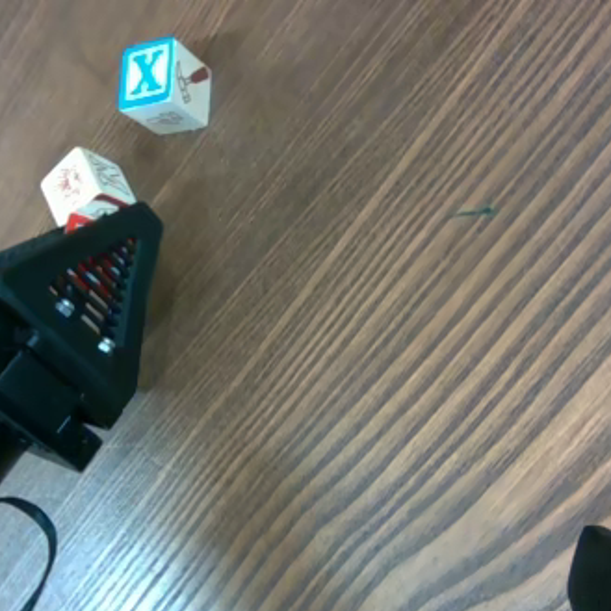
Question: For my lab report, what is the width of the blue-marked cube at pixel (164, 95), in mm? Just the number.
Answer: 40

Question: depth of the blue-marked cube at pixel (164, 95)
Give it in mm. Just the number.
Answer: 260

